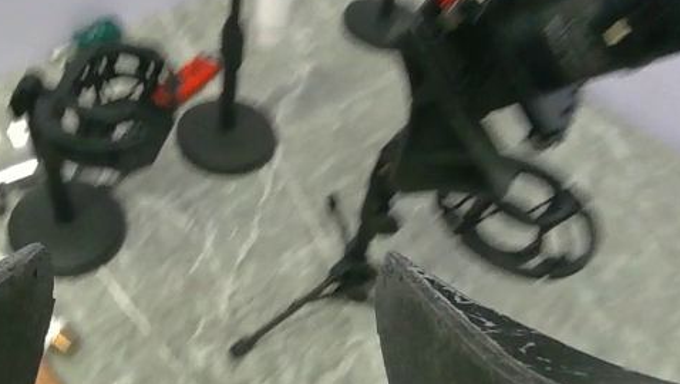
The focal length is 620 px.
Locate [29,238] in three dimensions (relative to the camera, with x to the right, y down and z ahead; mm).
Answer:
(-279, 42, 517)

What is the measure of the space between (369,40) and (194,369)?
0.481 m

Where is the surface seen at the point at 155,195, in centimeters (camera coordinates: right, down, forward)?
(-18.4, 0.4, 59.4)

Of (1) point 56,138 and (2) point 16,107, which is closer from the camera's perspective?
(1) point 56,138

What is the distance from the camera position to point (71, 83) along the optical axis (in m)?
0.391

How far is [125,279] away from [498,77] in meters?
0.373

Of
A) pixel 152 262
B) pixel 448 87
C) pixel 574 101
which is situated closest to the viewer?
pixel 448 87

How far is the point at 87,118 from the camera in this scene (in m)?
0.375

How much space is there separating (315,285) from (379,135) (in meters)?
0.214

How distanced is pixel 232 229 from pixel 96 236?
0.423ft

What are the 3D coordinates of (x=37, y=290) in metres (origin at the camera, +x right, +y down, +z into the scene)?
(-0.066, 0.022, 0.126)

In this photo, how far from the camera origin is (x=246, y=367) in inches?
19.81

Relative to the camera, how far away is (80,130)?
378 millimetres

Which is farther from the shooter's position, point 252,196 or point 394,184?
point 252,196

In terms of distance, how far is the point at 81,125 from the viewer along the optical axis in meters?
0.379

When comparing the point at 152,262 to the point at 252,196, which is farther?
the point at 252,196

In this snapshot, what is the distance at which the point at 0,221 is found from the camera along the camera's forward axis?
541 mm

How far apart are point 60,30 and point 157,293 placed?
1.190 ft

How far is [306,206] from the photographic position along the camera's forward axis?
24.43 inches

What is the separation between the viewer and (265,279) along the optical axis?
55.9cm

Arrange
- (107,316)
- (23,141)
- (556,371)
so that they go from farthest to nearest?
1. (23,141)
2. (107,316)
3. (556,371)

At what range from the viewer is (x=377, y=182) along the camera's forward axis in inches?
17.35

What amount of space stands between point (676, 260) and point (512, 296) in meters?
0.185
